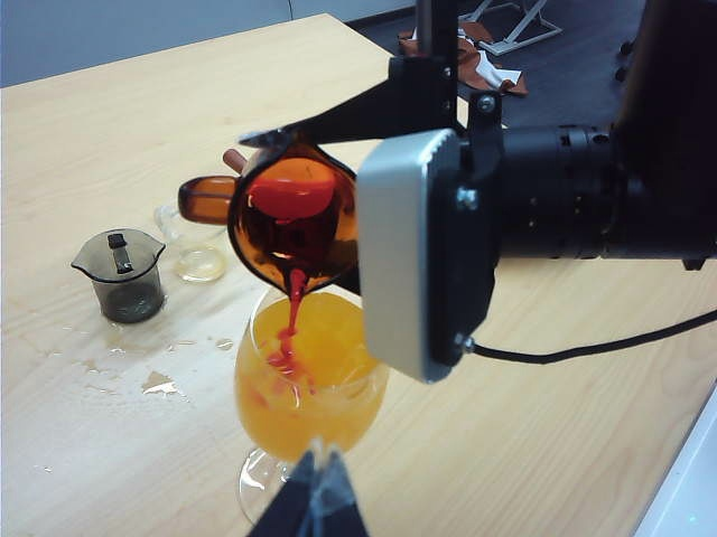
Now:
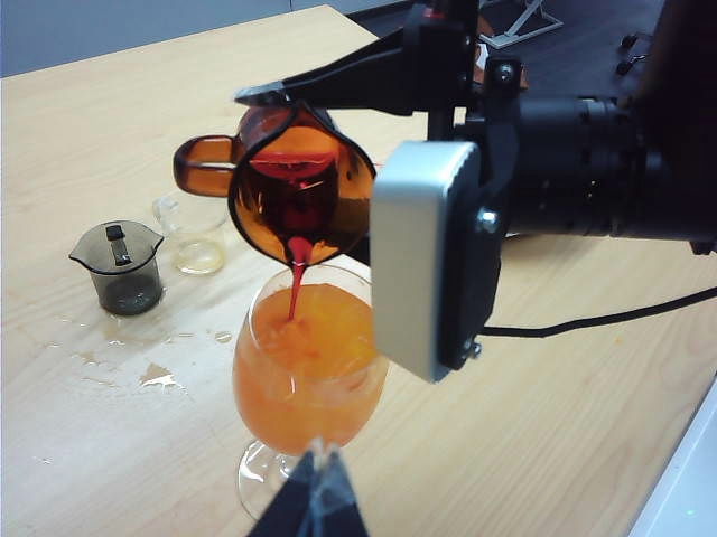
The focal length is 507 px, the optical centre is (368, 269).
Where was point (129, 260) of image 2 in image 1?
[131, 268]
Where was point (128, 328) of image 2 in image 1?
[129, 336]
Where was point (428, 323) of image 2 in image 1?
moved
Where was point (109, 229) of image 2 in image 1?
[111, 238]
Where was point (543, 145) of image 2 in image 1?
moved
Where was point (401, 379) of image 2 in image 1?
[401, 387]
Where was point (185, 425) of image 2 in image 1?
[186, 433]
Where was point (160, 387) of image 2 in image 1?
[161, 395]
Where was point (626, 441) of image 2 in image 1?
[627, 448]
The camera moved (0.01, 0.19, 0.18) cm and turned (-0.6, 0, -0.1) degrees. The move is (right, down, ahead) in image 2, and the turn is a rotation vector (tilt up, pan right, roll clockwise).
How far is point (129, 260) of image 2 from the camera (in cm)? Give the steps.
Same point in image 1: (131, 268)
Lens distortion: small
Without the rotation = (131, 268) rotated by (0.6, 0, 0.1) degrees = (131, 262)
Shift in x = 131 - 129 = 2 px, too small to triangulate
Depth by eye: about 44.1 cm
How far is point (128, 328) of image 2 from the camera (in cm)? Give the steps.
Same point in image 1: (129, 336)
Lens distortion: small
Without the rotation = (129, 336) rotated by (0.6, 0, 0.1) degrees = (129, 330)
Shift in y = 330 - 328 = 2 px, too small to triangulate
Depth by eye: about 43.1 cm
